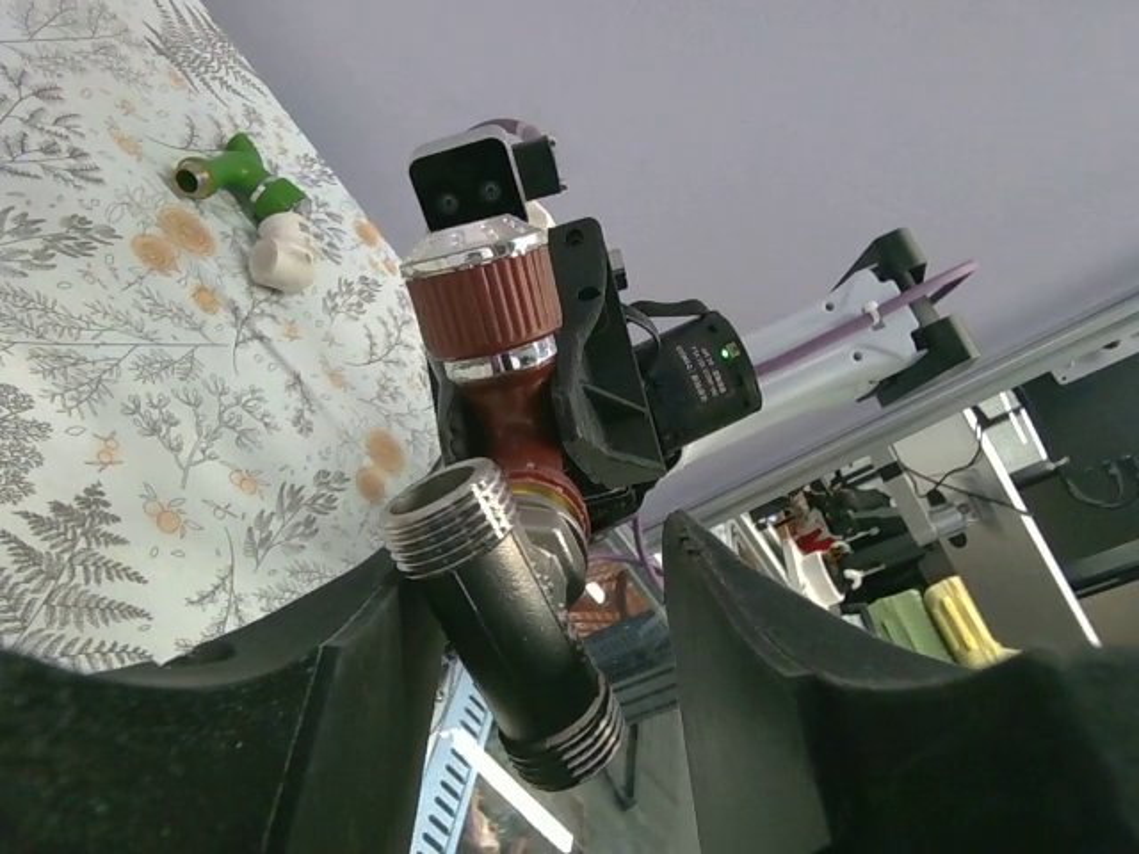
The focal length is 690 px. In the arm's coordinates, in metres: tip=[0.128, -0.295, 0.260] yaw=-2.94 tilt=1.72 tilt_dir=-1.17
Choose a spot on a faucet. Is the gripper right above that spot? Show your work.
Faucet: pixel (481, 301)
Where the gripper would land: left of the picture
Gap right in the picture ≈ -0.035 m (measured in the arm's xy plane; from this camera angle, the point appears right of the landing spot)
Gap up in the picture ≈ 0.048 m
Picture right, in the arm's axes = (cos(yaw), sin(yaw)) = (cos(-2.94), sin(-2.94)) = (-0.980, -0.200)
Picture up, in the arm's axes = (-sin(yaw), cos(yaw)) = (0.200, -0.980)
Move = gap right · picture right + gap up · picture up = -0.035 · (-0.980, -0.200) + 0.048 · (0.200, -0.980) = (0.044, -0.040) m
New position = tip + move = (0.128, -0.295) + (0.044, -0.040) = (0.172, -0.335) m
Length of the move = √(0.044² + (-0.040)²) = 0.059 m
Lined up (within 0.02 m)? 0.059 ≥ 0.02, so no
